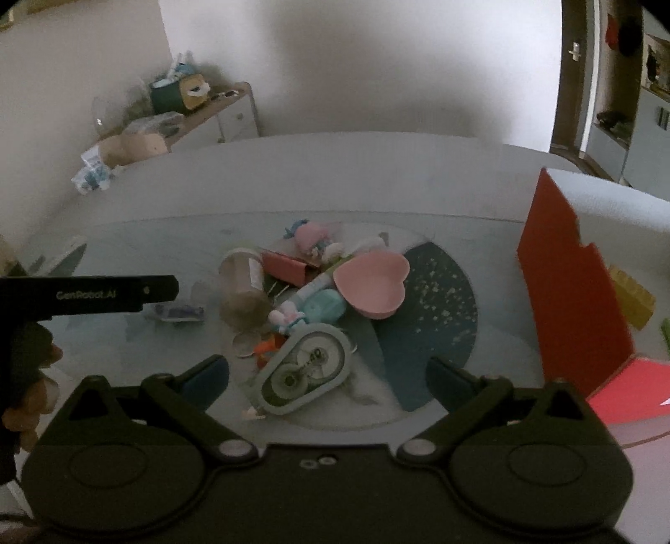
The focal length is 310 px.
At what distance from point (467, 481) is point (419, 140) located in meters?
0.585

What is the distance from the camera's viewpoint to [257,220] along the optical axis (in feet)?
1.299

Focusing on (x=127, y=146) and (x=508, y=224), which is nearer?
(x=508, y=224)

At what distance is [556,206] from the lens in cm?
20.2

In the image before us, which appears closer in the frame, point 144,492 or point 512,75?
point 144,492

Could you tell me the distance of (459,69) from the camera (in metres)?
0.872

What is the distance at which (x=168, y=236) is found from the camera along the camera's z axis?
403 mm

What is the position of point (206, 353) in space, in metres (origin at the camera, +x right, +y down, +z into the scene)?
(-0.110, 0.061, 0.261)

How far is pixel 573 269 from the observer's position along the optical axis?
173mm

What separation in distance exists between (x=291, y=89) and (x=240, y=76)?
23.0 cm

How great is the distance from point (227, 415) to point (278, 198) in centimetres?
31.0

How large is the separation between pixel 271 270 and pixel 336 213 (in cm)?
12.8

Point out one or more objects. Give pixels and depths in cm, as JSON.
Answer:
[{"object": "correction-tape dispenser", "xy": [304, 373], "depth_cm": 21.6}, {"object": "pink heart-shaped dish", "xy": [373, 287], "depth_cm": 26.5}, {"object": "pink case", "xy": [285, 266], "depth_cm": 29.5}, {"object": "red box", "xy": [574, 285], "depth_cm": 17.2}, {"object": "dark speckled mat", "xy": [436, 310], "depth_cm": 26.5}]

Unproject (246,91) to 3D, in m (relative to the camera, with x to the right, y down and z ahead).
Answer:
(-0.329, -0.780, 1.048)

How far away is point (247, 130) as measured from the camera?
1.110 m

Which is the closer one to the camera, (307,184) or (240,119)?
(307,184)

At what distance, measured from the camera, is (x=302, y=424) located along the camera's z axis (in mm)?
208

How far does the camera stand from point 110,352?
270 mm
